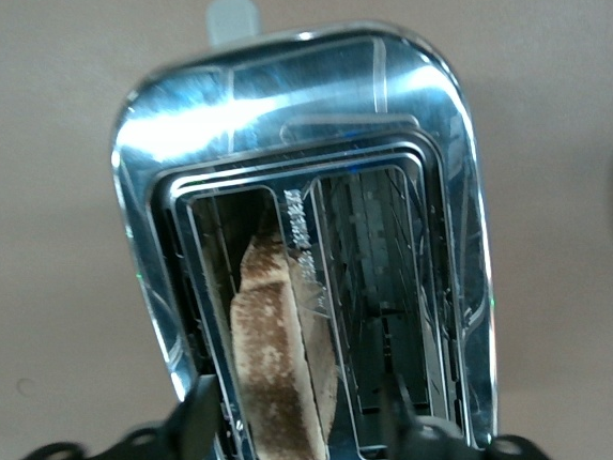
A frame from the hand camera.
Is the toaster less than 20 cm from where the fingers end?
yes
